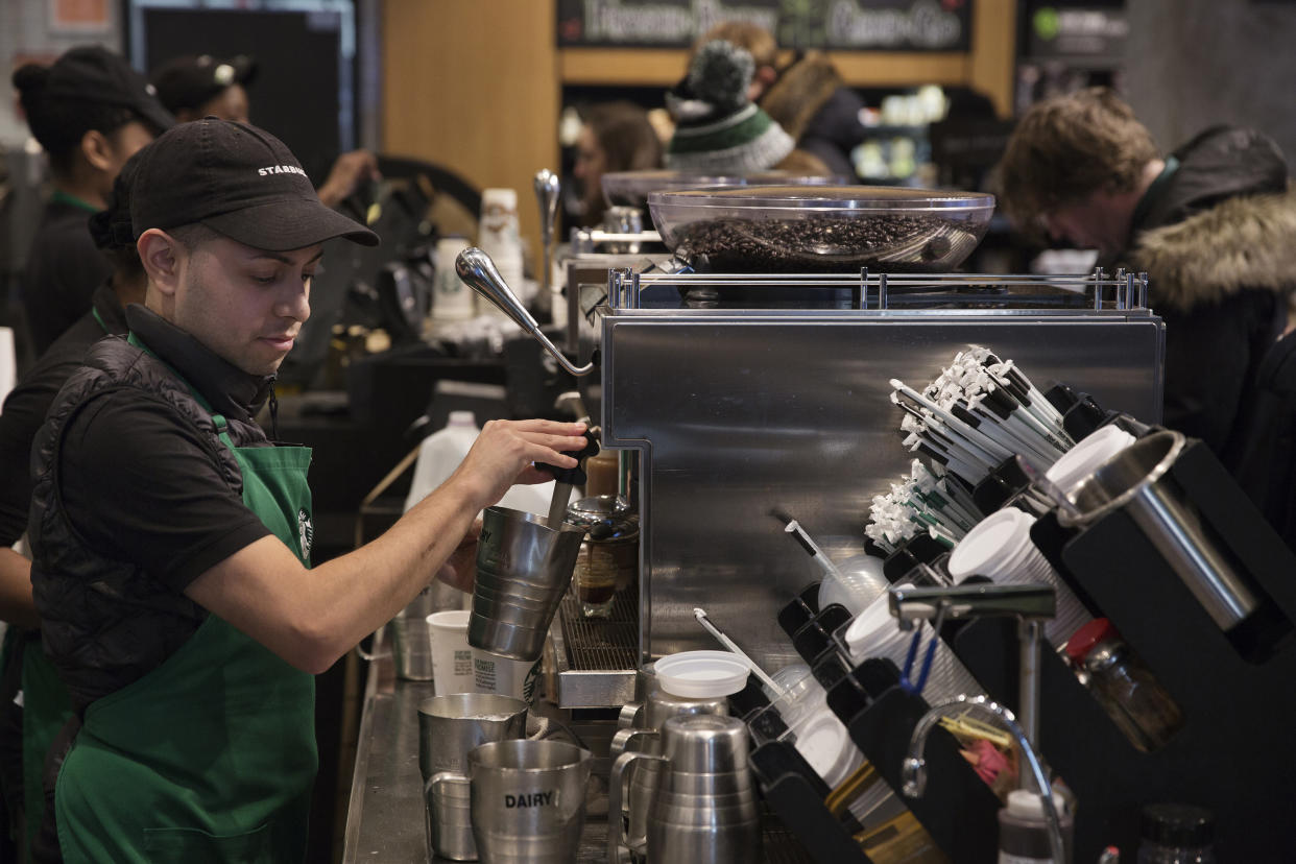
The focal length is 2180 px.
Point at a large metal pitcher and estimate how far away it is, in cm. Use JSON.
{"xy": [520, 580], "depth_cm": 235.0}
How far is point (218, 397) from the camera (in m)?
2.329
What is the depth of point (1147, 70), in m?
5.574
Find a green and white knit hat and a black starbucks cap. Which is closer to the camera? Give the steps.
Green and white knit hat: at (722, 117), depth ≈ 421.6 cm
Black starbucks cap: at (235, 189), depth ≈ 225.2 cm
Depths: 225.2 < 421.6
Answer: black starbucks cap
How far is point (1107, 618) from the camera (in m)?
2.003
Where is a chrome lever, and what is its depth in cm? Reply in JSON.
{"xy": [508, 302], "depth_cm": 236.6}
